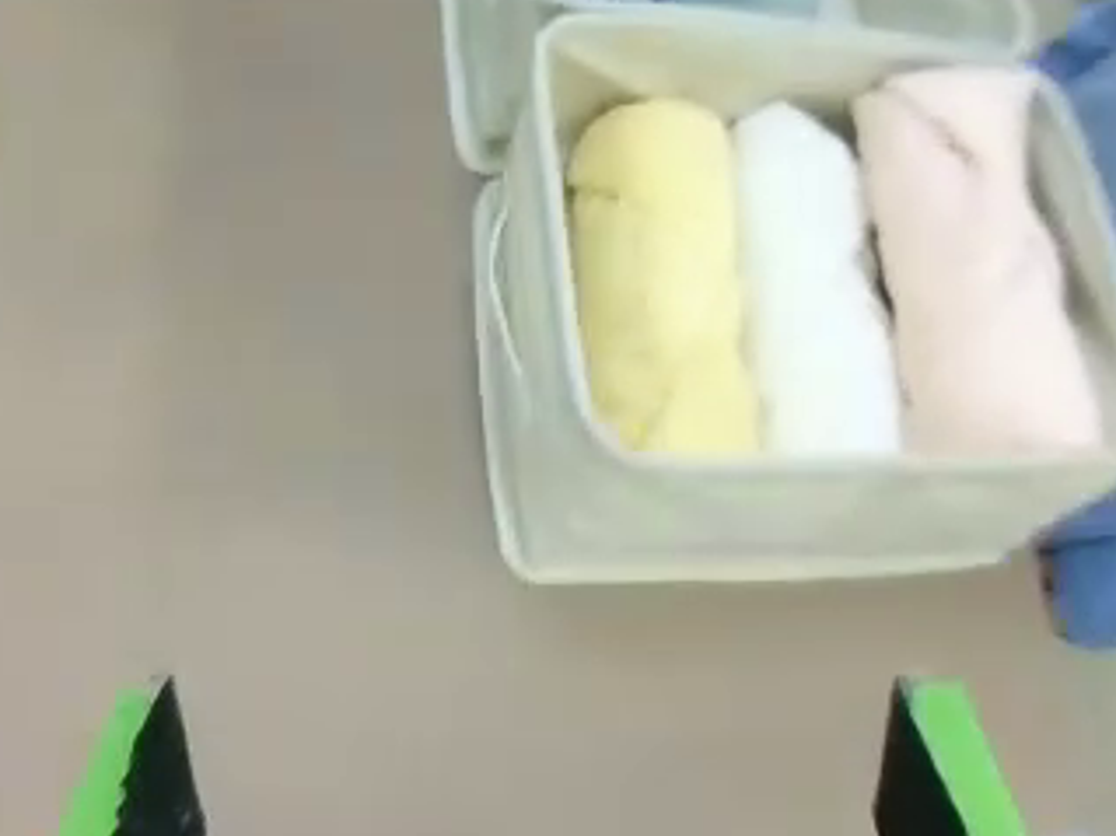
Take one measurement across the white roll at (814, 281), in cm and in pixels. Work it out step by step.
Physical size ≈ 6.0 cm
Opposite edges: (748, 293), (869, 273)
Size in the image = √((869 - 748)² + (293 - 273)²) = 123 px
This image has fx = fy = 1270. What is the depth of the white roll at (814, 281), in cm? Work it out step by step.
Distance from the camera = focal length · physical size / size in the image = 1270 · 6.0 / 123 = 62.0 cm
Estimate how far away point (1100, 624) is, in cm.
66.6
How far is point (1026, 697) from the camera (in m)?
0.605
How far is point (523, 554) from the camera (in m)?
0.571
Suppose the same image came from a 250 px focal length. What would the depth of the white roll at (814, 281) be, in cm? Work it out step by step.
Distance from the camera = focal length · physical size / size in the image = 250 · 6.0 / 123 = 12.2 cm
